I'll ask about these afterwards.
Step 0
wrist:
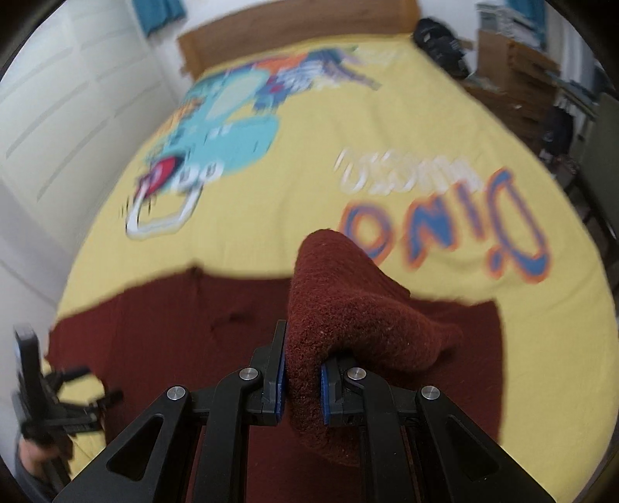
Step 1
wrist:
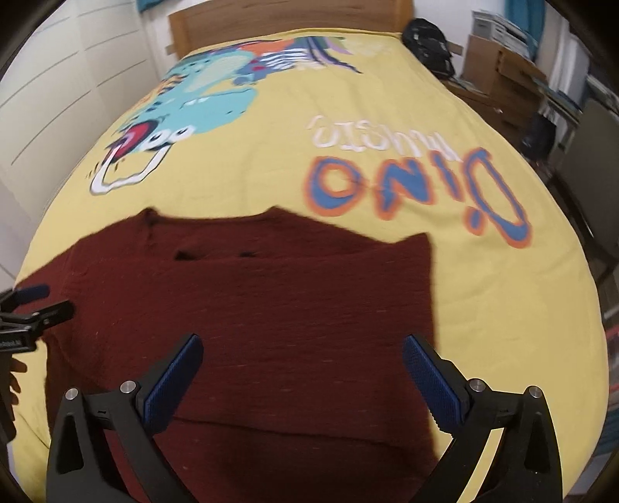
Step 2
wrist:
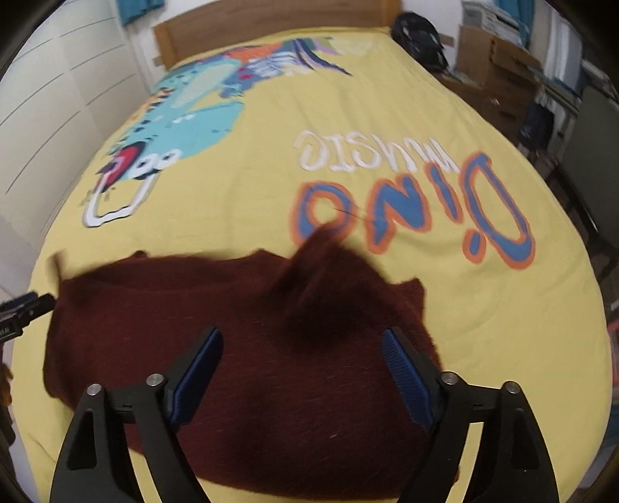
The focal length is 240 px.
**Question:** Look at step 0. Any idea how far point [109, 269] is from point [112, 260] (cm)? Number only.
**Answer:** 2.8

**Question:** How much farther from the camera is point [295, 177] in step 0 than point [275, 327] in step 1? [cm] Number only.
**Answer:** 22.4

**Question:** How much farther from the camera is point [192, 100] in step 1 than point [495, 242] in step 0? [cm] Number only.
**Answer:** 30.1

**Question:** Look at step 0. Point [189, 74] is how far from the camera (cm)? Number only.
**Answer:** 116.7

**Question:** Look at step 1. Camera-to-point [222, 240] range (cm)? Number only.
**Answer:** 24.3

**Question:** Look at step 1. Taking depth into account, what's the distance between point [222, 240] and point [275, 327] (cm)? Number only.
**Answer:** 11.4

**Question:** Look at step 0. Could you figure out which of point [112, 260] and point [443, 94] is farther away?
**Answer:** point [443, 94]

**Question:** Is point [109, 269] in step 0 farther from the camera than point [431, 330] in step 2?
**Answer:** Yep.

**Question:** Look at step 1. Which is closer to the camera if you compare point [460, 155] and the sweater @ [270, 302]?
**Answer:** sweater @ [270, 302]

